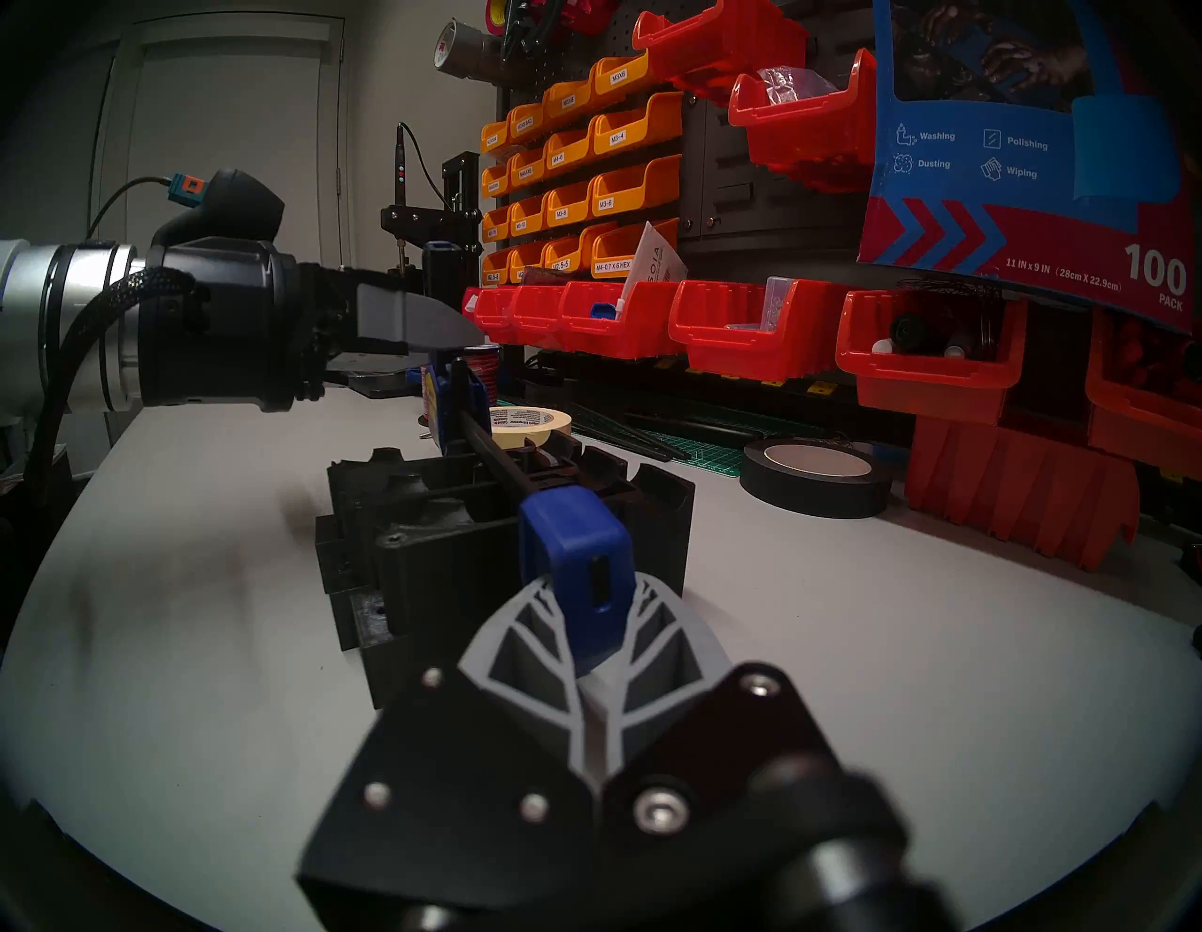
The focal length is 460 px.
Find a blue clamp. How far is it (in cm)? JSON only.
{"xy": [569, 539], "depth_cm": 10.9}
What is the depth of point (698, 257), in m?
0.559
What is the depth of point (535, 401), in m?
0.627
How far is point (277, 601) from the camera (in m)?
0.196
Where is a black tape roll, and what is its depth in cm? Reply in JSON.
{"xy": [811, 477], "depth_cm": 30.2}
